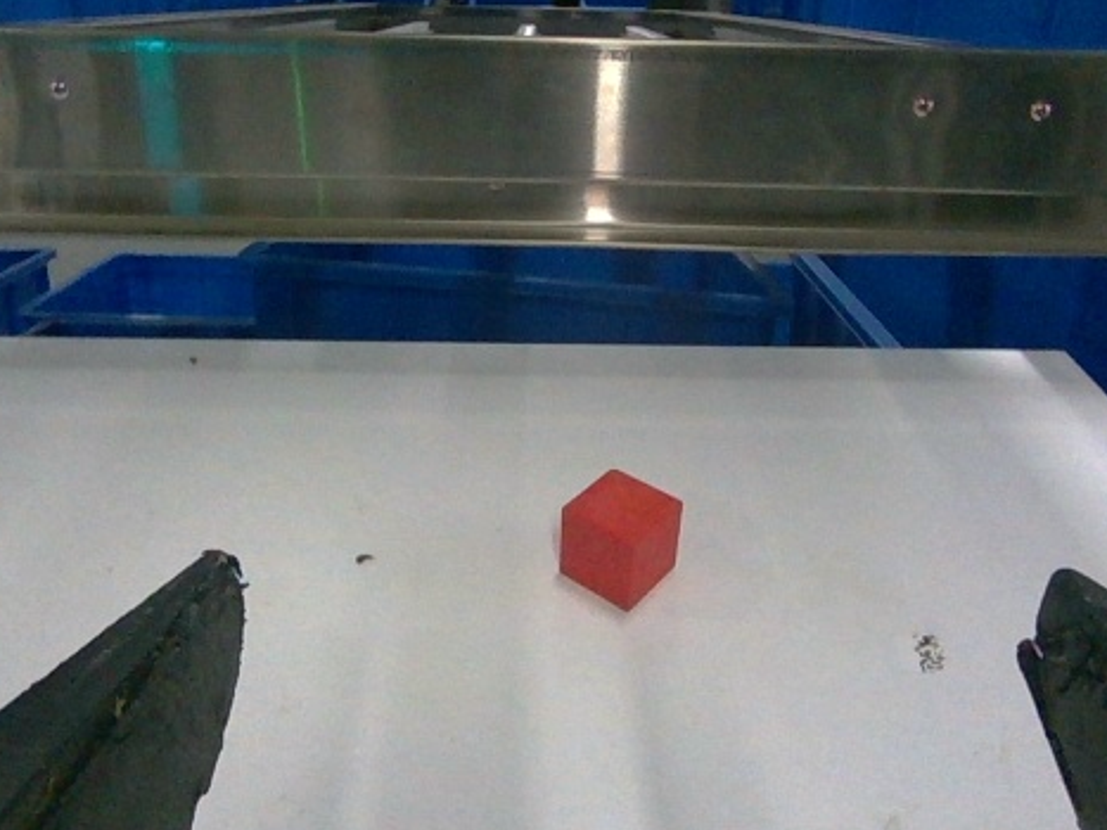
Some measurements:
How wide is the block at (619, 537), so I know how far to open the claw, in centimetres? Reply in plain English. 5.2 cm or so.
